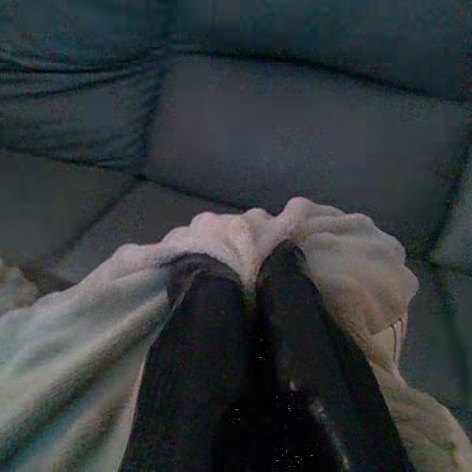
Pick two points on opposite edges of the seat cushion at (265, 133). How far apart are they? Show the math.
Physical span ~ 48.2 cm
Endpoints: (160, 106), (452, 182)
Span in the image = sqrt((452 - 160)**2 + (182 - 106)**2) = 302 px
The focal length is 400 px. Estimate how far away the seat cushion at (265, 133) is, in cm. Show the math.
Depth = focal length * physical span / span in the image = 400 * 48.2 / 302 = 63.8 cm
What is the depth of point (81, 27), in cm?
63.0
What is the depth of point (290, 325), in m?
0.066
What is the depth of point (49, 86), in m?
0.669
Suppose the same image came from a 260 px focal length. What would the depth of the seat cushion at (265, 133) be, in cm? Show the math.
Depth = focal length * physical span / span in the image = 260 * 48.2 / 302 = 41.5 cm
